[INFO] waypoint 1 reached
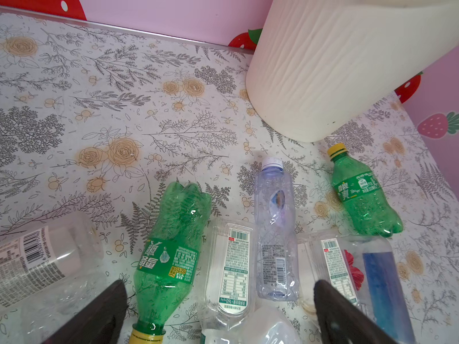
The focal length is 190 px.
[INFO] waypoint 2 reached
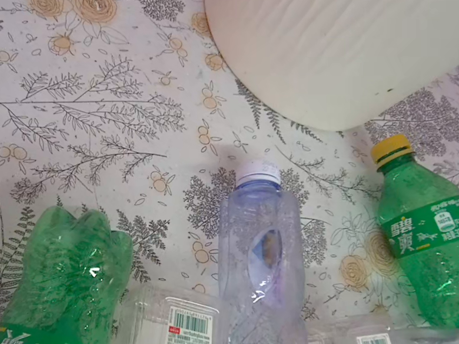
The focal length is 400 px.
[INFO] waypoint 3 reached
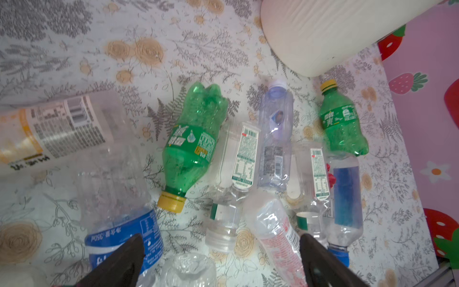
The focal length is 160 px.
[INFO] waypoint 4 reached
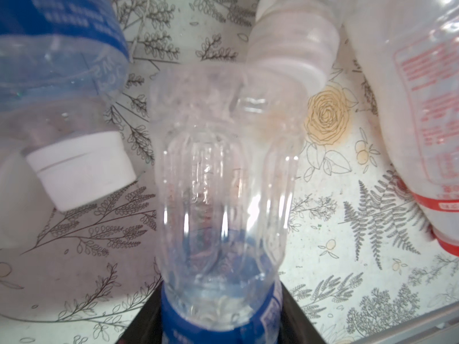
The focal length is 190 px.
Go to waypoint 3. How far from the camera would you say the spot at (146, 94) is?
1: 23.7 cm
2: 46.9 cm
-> 1: 23.7 cm
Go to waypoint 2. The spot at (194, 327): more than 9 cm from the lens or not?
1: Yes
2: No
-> 1: Yes
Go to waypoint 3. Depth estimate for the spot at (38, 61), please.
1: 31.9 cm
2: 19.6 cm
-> 2: 19.6 cm
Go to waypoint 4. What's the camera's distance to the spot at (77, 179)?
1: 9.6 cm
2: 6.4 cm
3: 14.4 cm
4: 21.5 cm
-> 2: 6.4 cm
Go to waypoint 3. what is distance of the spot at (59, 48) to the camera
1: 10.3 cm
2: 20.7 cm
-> 2: 20.7 cm
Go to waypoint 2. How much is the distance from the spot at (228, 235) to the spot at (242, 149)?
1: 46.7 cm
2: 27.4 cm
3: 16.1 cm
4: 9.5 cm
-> 4: 9.5 cm
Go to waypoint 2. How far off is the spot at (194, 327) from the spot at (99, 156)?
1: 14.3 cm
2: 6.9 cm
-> 1: 14.3 cm
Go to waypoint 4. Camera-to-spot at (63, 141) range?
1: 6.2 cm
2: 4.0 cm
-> 1: 6.2 cm
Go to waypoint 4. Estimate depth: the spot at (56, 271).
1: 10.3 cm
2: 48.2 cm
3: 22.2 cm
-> 1: 10.3 cm
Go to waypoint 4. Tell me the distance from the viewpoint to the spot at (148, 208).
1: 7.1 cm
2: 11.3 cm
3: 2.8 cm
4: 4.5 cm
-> 2: 11.3 cm
